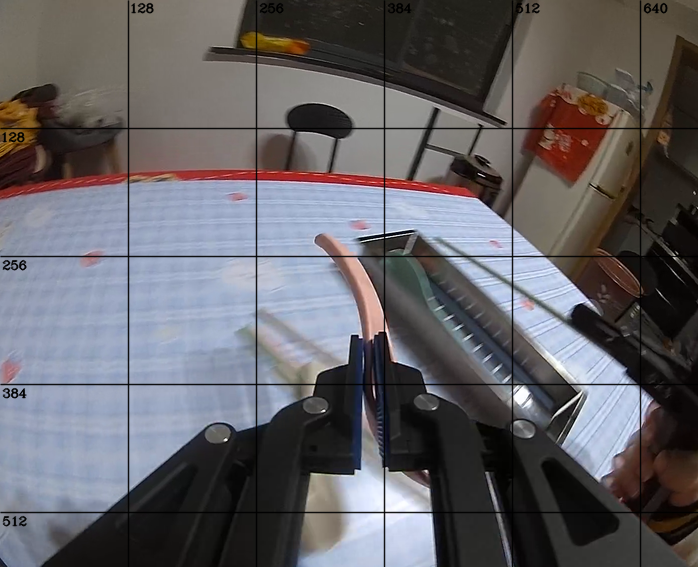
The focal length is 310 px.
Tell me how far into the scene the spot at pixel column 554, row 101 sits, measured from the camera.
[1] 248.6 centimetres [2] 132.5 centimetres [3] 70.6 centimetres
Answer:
2
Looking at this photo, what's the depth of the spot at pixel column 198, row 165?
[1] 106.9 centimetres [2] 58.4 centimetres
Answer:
1
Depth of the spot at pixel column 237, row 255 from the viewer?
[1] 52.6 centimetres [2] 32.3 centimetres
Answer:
2
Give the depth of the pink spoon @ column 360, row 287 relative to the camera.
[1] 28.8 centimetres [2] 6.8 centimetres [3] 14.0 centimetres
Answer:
3
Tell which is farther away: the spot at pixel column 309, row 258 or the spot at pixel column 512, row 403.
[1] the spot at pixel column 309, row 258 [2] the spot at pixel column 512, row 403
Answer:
1
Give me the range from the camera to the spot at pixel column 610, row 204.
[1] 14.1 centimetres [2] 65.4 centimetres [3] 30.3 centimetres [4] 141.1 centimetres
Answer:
4
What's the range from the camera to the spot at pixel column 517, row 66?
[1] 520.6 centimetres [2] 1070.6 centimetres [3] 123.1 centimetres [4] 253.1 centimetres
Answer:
3
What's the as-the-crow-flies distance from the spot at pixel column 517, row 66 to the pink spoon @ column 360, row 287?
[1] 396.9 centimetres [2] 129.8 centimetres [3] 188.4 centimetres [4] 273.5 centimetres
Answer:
3
